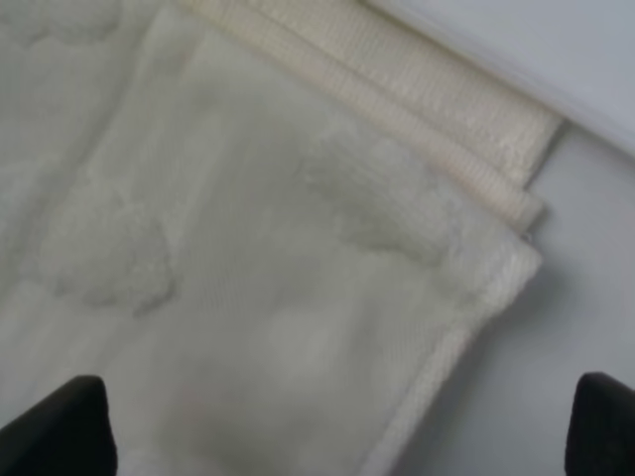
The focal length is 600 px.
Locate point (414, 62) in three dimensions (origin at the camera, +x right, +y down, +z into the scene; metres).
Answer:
(0.022, -0.041, 0.136)

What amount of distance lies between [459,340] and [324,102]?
64 millimetres

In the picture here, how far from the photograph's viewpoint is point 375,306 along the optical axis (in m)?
0.144

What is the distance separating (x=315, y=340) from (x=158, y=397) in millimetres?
43

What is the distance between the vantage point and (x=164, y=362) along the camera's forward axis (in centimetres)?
15.1

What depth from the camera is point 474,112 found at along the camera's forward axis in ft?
0.450

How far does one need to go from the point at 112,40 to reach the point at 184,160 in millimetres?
31

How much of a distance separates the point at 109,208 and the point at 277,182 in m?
0.041

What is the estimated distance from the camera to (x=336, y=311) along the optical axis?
145 mm

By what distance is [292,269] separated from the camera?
14.5 centimetres

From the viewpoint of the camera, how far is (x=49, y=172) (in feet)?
0.478

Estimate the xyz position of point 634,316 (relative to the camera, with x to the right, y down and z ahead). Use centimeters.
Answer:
(7.3, 1.7, 13.8)

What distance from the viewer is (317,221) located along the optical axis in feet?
0.468

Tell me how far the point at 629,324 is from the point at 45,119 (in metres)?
0.144

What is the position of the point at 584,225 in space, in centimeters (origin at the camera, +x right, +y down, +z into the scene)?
(6.0, -0.4, 13.5)

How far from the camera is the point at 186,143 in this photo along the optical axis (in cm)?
14.3

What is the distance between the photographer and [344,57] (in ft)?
0.450
